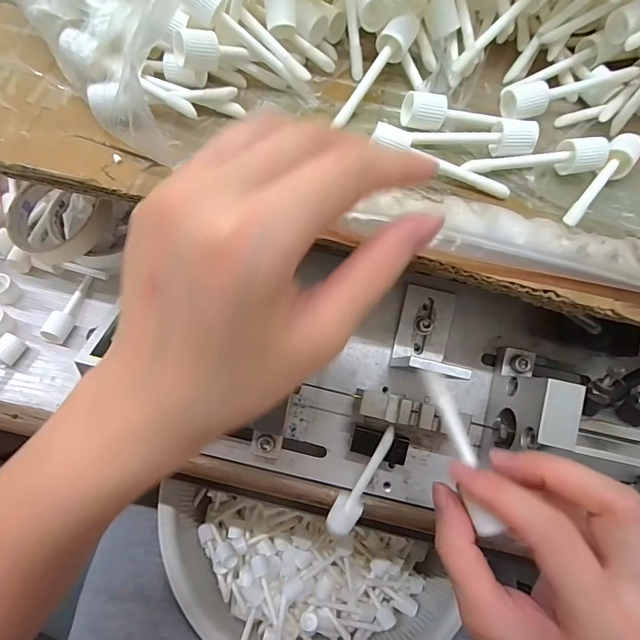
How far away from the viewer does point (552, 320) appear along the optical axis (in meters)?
0.296

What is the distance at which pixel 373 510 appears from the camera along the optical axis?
0.290m

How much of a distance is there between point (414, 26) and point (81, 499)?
297mm

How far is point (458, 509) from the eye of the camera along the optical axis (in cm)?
19.3

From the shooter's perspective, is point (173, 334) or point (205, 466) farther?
point (205, 466)

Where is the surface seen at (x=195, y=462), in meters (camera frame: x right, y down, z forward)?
(-0.088, 0.102, 0.279)

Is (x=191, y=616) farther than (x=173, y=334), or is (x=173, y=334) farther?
(x=191, y=616)

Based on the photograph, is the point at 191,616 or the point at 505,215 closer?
the point at 505,215

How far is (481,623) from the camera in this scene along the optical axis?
176 millimetres

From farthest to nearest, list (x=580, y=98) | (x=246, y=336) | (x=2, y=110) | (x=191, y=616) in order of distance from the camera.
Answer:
(x=191, y=616) > (x=580, y=98) > (x=2, y=110) > (x=246, y=336)

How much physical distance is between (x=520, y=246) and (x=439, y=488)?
0.418ft

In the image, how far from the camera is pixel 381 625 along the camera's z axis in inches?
17.18

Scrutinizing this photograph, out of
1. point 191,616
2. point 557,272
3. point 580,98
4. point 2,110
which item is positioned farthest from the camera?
point 191,616

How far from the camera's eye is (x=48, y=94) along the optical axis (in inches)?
9.87

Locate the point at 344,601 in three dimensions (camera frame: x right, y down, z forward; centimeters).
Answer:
(2.7, 31.4, 44.0)

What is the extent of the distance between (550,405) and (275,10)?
272mm

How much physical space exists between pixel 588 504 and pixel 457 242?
0.125m

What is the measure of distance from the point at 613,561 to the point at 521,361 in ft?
0.450

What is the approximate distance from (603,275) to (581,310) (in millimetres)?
20

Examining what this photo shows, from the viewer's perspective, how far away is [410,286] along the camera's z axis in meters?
0.292

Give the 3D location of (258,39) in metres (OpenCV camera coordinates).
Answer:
(-0.037, -0.165, 0.247)

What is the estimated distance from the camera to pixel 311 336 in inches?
4.98

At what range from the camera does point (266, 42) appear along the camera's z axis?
0.246 meters
